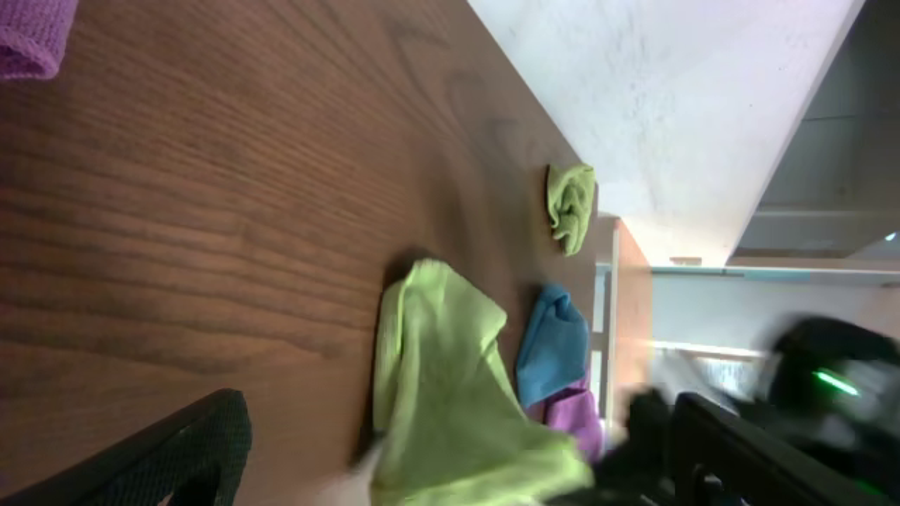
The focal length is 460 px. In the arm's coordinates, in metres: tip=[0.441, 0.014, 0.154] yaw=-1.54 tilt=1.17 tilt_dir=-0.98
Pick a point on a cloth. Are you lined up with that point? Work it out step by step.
Cloth: at (438, 380)
Spot straight below the gripper: (56, 349)
Gap right in the picture ~ 0.236 m
Gap up in the picture ~ -0.053 m
Picture right, in the arm's axes = (cos(yaw), sin(yaw)) = (cos(-1.54), sin(-1.54)) = (0.031, -1.000)
Picture up, in the arm's axes = (-sin(yaw), cos(yaw)) = (1.000, 0.031)
Move = gap right * picture right + gap up * picture up = 0.236 * (0.031, -1.000) + (-0.053) * (1.000, 0.031) = (-0.046, -0.238) m
New position = tip + move = (0.441, 0.014) + (-0.046, -0.238) = (0.395, -0.224) m
Length of the move = sqrt((-0.046)**2 + (-0.238)**2) = 0.242 m
Lined up (within 0.02 m)? 0.242 >= 0.02, so no
